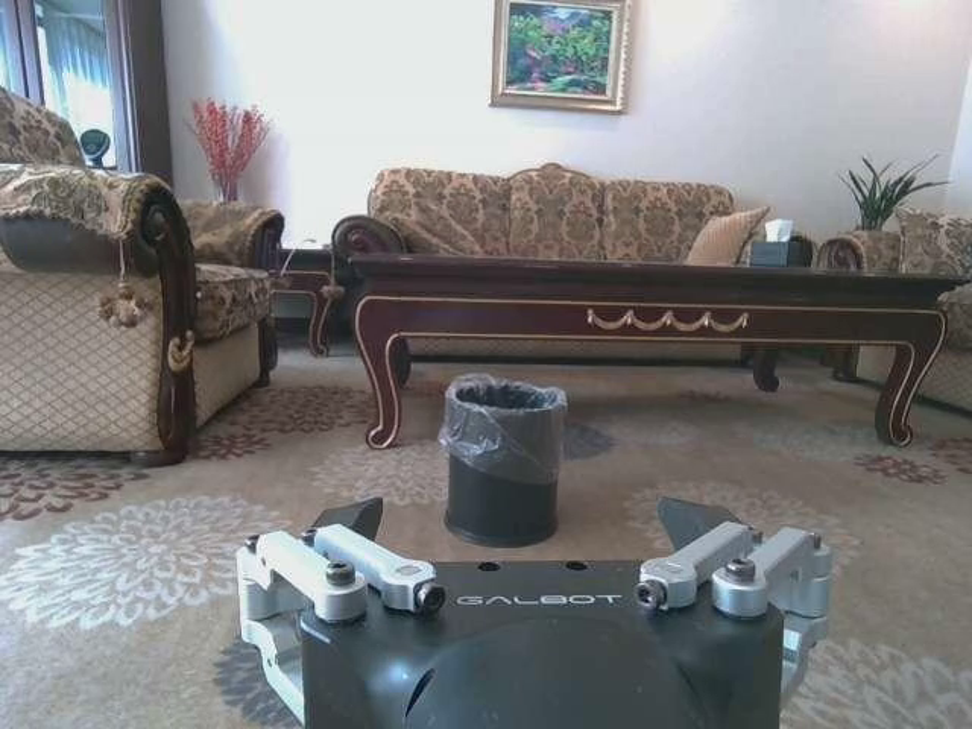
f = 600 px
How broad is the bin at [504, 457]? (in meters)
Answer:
0.212 meters
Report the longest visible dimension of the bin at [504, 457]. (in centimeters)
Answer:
34.4 centimeters, roughly.
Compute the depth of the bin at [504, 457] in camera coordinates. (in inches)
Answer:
I'd say 42.1 inches.
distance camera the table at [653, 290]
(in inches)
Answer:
63.2 inches, roughly.
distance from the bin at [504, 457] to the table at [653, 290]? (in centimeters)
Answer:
Best guess: 77.2 centimeters.
